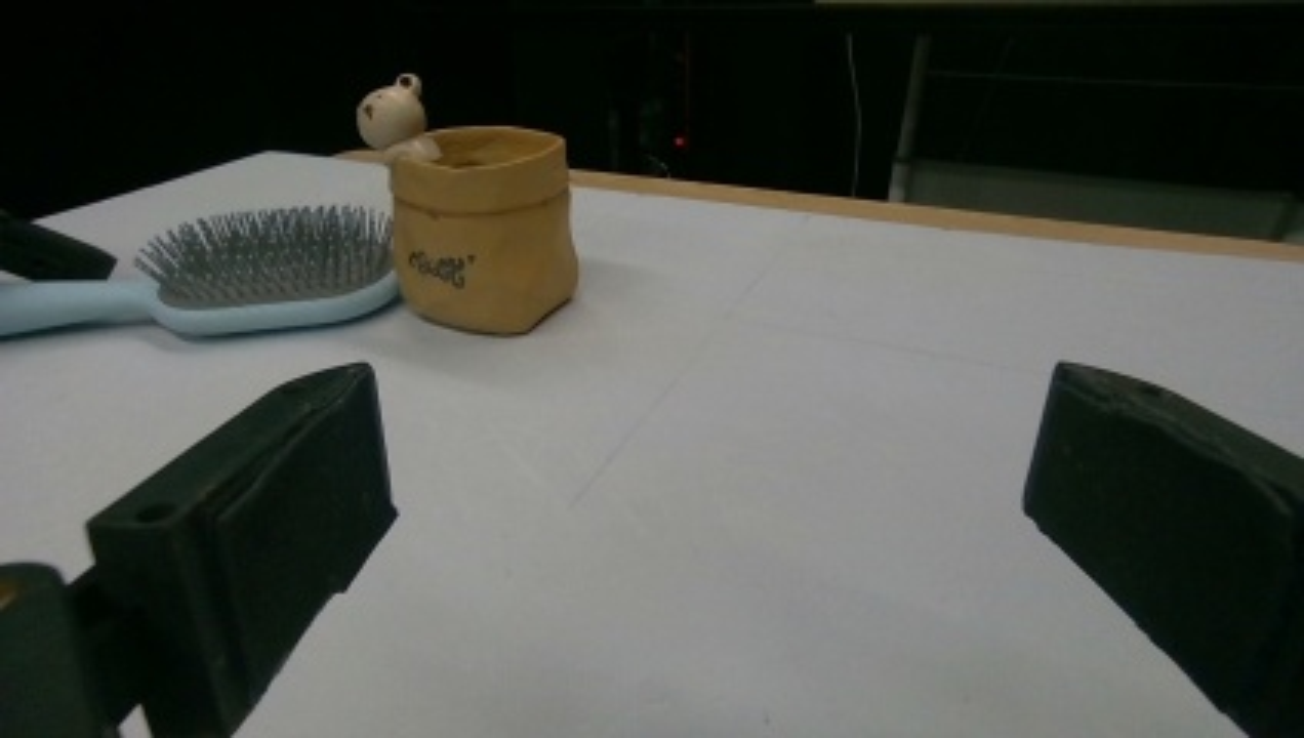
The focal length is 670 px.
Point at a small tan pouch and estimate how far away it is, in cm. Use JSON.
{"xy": [487, 265], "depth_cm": 28.1}
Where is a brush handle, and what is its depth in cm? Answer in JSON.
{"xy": [41, 305], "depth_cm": 30.7}
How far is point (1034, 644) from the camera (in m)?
0.160
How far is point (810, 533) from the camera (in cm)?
19.4
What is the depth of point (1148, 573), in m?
0.077
